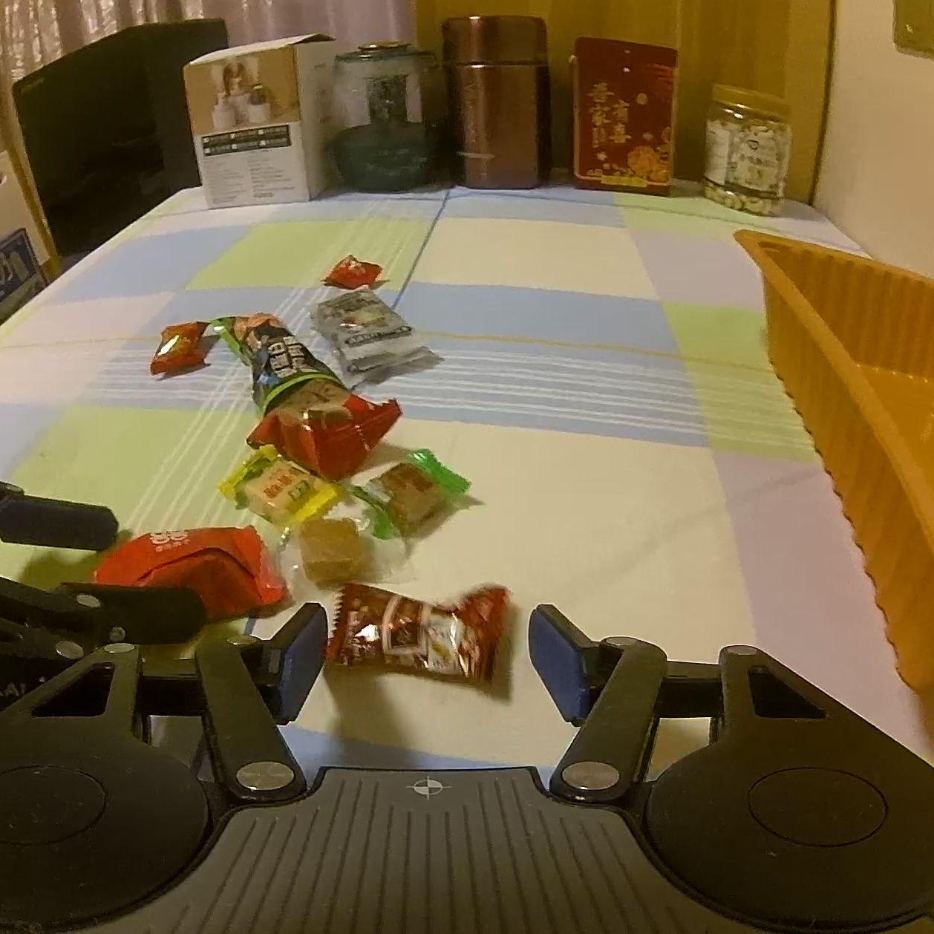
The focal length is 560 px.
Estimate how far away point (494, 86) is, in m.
0.444
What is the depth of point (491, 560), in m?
0.191
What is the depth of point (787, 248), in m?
0.244
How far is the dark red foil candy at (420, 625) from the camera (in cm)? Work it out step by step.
Actual size: about 5.0 cm
Opposite edges: (337, 613), (502, 638)
Size in pixels = sqrt((502 - 337)^2 + (638 - 613)^2) = 167 px
Distance = focal length * actual size / size in pixels = 560 * 5.0 / 167 = 16.8 cm
